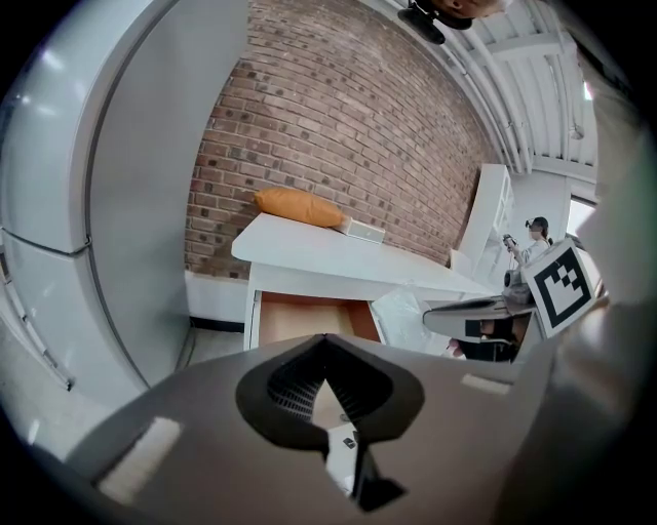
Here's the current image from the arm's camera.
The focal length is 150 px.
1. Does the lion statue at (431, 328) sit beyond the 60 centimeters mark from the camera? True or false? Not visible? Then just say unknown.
unknown
